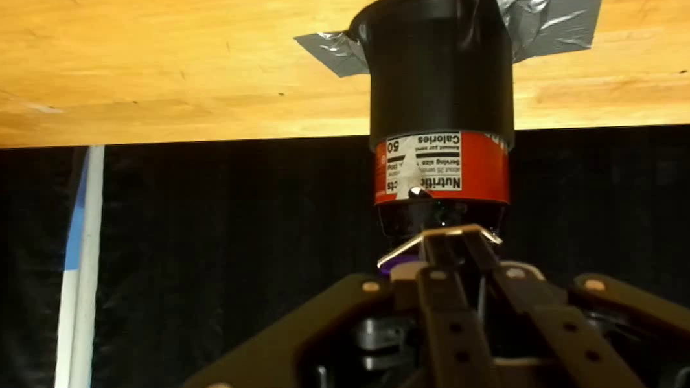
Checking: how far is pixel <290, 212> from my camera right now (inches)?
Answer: 30.3
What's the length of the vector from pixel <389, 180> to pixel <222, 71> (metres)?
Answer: 0.172
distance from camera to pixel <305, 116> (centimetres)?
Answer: 46.7
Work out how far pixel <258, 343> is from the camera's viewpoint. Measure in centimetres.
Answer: 9.9
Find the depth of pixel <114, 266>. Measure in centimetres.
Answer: 86.3
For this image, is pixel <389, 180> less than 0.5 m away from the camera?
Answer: Yes
